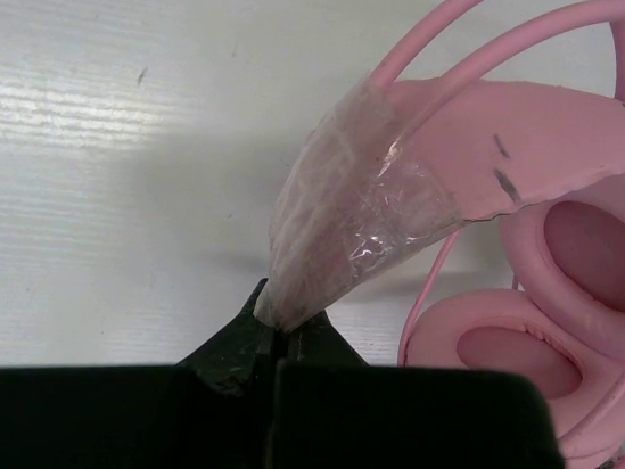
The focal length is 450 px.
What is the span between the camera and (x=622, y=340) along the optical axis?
19.2cm

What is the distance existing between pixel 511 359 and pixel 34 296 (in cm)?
24.5

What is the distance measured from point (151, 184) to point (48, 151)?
0.052 metres

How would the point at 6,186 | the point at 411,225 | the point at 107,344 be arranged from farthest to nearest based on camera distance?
the point at 107,344 → the point at 6,186 → the point at 411,225

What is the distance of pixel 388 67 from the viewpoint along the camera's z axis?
0.346 ft

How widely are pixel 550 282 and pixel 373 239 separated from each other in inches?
6.09

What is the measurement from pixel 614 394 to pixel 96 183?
10.34 inches

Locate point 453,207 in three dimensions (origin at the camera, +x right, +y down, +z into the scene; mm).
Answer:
(30, -6, 96)

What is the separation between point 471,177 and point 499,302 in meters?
0.150

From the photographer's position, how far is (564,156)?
0.360 ft

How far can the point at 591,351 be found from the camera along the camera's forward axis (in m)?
0.205

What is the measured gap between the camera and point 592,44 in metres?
0.321

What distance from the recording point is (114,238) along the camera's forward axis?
24.1 cm

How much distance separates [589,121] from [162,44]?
20.2 centimetres

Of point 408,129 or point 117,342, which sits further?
point 117,342

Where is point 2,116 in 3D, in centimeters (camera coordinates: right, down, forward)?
(-15.1, -5.7, 21.5)

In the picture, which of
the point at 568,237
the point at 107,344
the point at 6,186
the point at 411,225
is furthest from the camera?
the point at 107,344

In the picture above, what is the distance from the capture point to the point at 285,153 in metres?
0.263

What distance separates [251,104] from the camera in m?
0.252

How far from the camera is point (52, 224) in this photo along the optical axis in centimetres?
23.0

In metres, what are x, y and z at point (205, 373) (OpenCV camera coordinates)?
(-0.017, 0.023, 0.072)

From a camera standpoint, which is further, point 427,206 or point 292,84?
point 292,84

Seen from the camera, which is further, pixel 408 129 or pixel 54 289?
pixel 54 289
